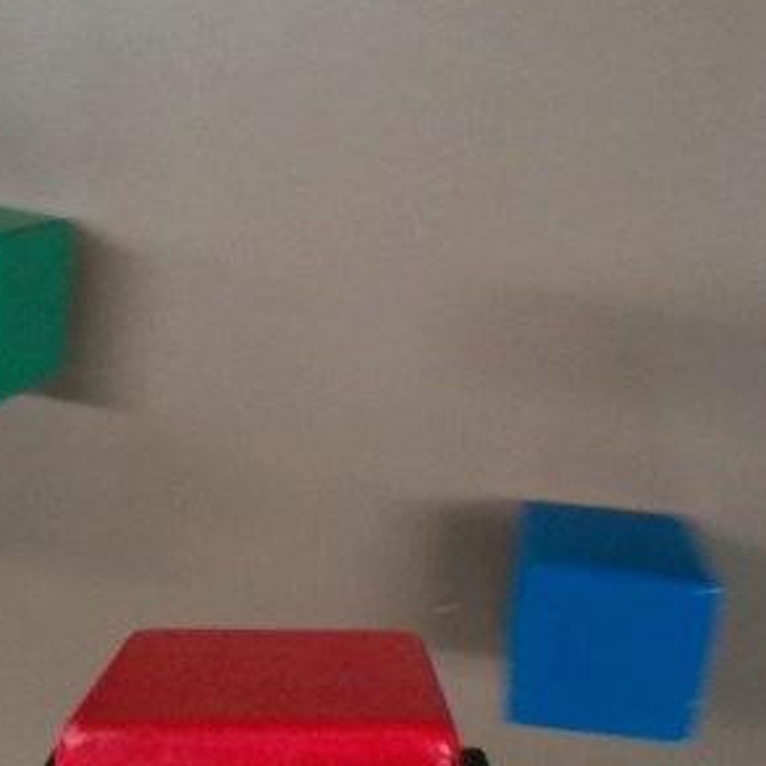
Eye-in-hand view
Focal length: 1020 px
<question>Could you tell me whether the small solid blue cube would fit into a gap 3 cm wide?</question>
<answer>no</answer>
